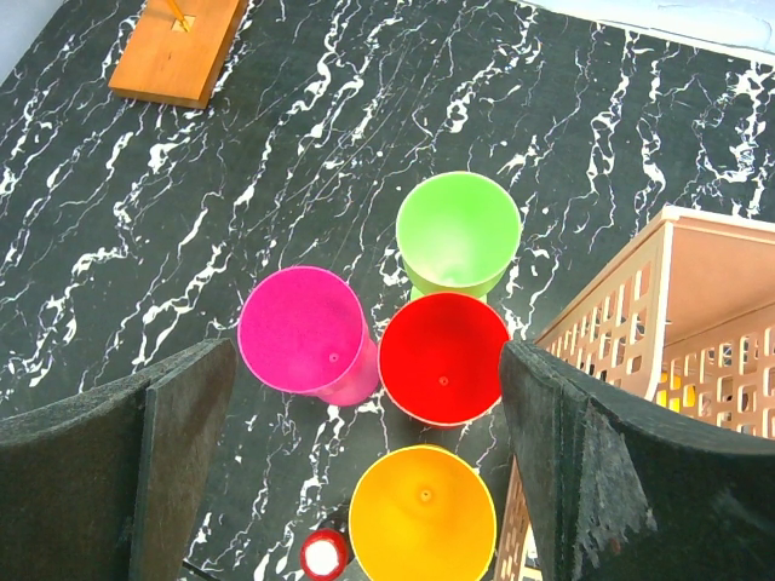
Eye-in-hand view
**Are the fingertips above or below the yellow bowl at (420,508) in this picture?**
In the picture, the fingertips are above the yellow bowl at (420,508).

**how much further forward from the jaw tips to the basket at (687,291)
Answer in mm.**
80 mm more.

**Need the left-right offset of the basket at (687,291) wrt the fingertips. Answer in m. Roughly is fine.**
Probably 0.17 m to the right.

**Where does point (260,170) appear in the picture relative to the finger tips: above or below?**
Point (260,170) appears above the finger tips in the picture.

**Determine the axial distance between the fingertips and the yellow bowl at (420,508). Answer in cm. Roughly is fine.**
Approx. 2 cm.

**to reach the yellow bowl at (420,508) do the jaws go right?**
yep

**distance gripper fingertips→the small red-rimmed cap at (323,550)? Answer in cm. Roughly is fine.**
Approximately 26 cm.

